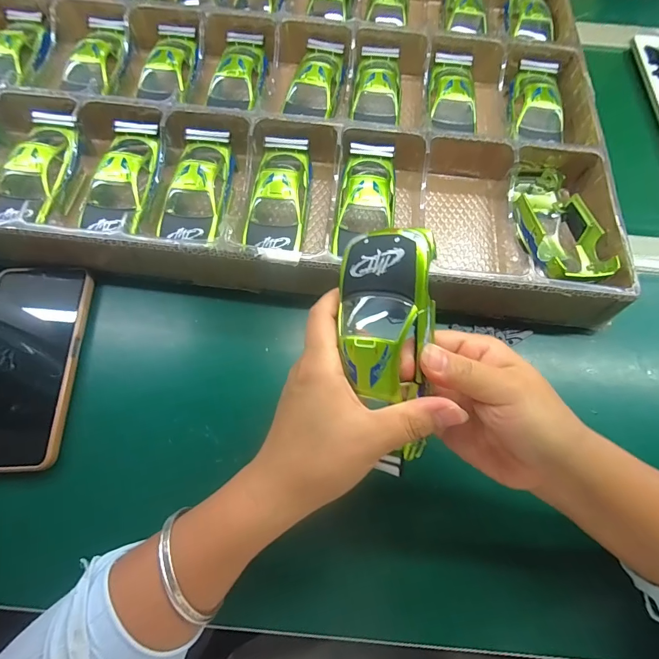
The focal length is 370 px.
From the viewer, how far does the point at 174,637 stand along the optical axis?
7.81 inches

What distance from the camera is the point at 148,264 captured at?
0.31 metres

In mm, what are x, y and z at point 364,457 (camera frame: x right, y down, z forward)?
(18, 64, 182)

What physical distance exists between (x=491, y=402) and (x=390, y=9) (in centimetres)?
47.9

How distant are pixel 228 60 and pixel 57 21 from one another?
19.3 centimetres

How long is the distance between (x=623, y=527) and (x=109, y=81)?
56.6cm

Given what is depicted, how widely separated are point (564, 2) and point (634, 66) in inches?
4.81

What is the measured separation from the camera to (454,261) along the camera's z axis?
1.101ft

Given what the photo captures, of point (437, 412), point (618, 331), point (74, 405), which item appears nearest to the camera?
point (437, 412)

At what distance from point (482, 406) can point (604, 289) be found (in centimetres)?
17.2

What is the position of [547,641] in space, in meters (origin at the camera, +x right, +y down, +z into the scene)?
(0.143, 0.205, 0.240)

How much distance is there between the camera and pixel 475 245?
0.34 m

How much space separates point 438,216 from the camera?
1.164 feet

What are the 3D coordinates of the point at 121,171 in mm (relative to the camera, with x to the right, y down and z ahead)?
(-182, -138, 319)

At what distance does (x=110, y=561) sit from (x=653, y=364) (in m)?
0.43

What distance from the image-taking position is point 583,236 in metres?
0.32

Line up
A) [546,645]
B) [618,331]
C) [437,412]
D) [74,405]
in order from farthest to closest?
1. [618,331]
2. [74,405]
3. [546,645]
4. [437,412]

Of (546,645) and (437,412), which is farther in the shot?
(546,645)

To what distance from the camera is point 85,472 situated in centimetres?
27.5

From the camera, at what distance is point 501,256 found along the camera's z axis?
13.26 inches

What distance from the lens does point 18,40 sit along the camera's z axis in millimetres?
386

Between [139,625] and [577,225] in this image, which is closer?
[139,625]

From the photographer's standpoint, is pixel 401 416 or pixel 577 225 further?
pixel 577 225
